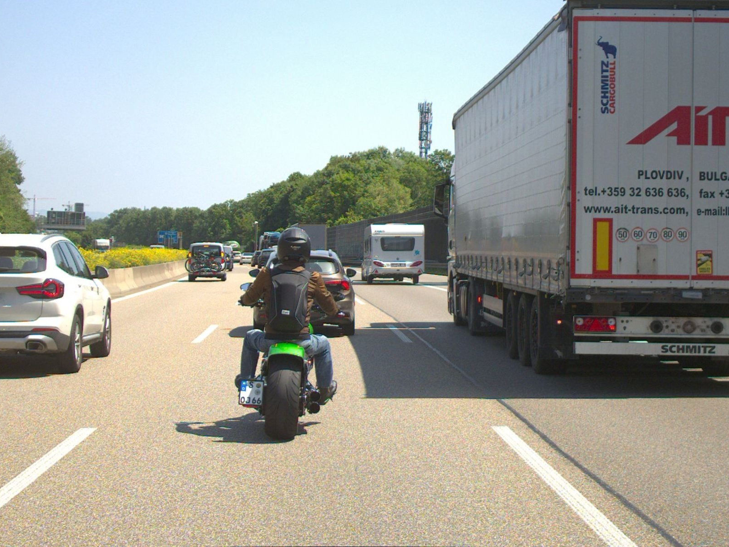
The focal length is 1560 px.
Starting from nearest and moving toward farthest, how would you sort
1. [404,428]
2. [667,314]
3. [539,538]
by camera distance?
[539,538] → [404,428] → [667,314]

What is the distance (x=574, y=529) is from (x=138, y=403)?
7317 millimetres

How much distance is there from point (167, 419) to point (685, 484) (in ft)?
17.1

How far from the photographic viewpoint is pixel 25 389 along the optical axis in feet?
54.1

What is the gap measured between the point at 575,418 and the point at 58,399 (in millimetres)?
5121

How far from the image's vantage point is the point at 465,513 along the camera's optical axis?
29.3 feet

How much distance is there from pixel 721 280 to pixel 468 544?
8188mm

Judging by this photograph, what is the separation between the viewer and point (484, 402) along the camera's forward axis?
1542 cm

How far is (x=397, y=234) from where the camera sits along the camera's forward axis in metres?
65.8

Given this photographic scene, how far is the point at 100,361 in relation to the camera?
66.5 feet

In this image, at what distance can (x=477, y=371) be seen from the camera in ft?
63.0

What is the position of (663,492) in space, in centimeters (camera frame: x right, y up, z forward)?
(187, -136, 981)

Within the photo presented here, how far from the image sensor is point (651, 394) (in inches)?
645

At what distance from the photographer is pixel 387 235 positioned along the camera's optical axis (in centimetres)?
6570

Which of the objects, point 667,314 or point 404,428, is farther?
point 667,314

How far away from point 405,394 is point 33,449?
5.38m

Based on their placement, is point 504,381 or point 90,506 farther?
point 504,381

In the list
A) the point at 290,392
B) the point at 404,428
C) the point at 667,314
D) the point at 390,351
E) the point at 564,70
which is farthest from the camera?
the point at 390,351

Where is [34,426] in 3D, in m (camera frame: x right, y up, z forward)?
(-2.77, -1.28, 13.07)

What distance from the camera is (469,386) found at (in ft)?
56.0

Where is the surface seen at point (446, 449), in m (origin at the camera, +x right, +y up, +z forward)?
(0.62, -1.32, 11.83)

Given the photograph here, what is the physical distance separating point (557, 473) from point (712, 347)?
795 cm

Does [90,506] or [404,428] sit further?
[404,428]
